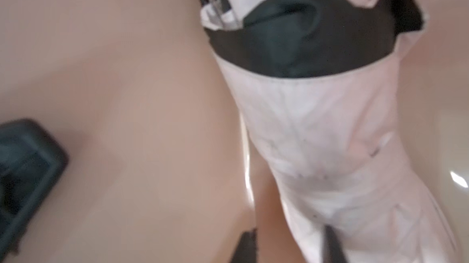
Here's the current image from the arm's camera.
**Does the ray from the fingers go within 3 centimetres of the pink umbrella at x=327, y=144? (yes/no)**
no

